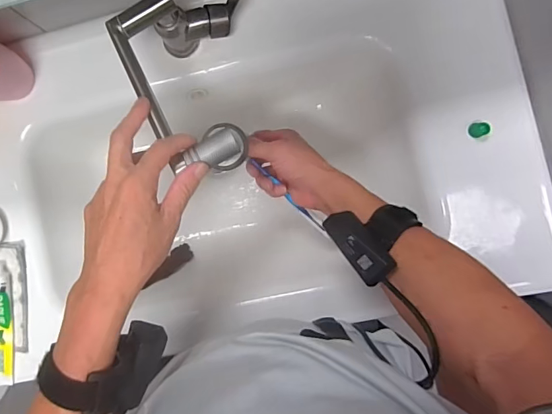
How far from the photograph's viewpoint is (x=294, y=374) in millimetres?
357

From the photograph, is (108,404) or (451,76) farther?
(451,76)

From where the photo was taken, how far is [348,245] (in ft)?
1.380

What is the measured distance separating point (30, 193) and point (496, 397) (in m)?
0.574

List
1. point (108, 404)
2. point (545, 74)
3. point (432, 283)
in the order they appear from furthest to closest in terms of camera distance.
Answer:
point (545, 74)
point (432, 283)
point (108, 404)

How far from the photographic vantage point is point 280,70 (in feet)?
1.951

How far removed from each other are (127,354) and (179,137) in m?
0.195

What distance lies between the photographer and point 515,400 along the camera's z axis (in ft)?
1.139

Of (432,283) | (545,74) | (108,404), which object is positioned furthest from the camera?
(545,74)

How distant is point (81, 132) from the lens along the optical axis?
57.8 centimetres

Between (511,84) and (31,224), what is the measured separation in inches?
25.65

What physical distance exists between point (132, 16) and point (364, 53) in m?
0.301

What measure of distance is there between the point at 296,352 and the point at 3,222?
446 millimetres

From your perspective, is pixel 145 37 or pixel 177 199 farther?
pixel 145 37

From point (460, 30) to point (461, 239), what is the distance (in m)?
0.257

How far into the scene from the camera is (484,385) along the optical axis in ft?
1.192

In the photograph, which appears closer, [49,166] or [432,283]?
[432,283]

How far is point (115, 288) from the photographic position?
0.331 metres

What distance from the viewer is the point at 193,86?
1.879 feet

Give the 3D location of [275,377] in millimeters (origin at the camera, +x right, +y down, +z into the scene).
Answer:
(-3, 131, 353)

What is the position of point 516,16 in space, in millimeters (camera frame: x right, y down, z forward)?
(276, -226, 535)

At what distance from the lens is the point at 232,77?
0.585m

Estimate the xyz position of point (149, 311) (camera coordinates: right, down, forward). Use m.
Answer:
(-0.177, 0.143, 0.589)
